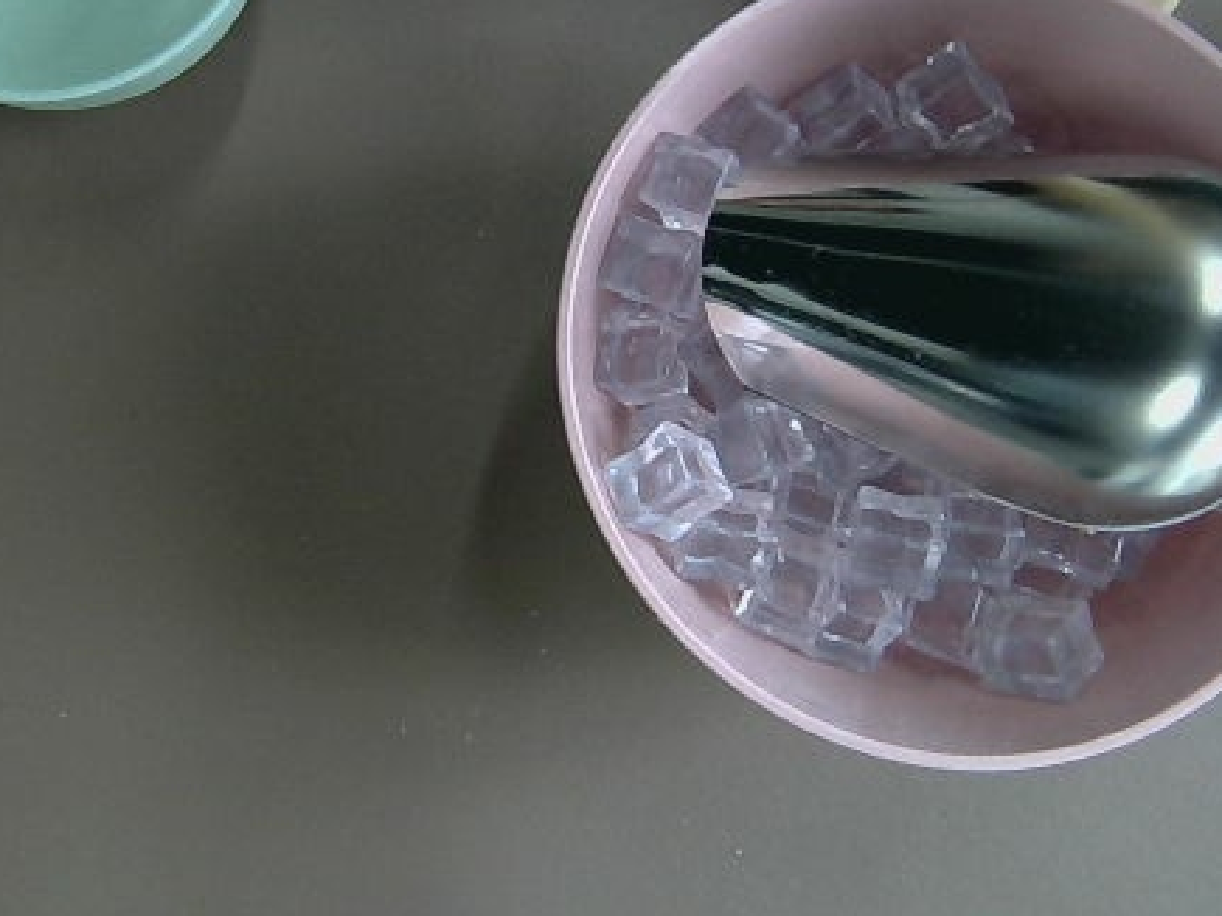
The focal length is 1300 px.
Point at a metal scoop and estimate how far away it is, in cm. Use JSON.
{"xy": [1091, 338], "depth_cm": 30.2}
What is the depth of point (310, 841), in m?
0.397
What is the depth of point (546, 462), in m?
0.410
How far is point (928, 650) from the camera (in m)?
0.355
